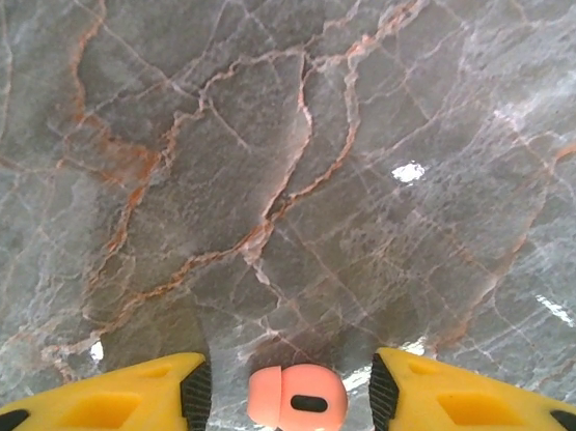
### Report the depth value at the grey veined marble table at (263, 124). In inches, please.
2.8 in

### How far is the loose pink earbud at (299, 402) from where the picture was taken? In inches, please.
3.3 in

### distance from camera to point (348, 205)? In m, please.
0.080 m

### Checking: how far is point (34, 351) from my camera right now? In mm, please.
84 mm

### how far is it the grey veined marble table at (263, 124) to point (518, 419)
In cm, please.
6.3 cm

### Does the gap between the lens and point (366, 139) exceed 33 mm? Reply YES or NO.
YES

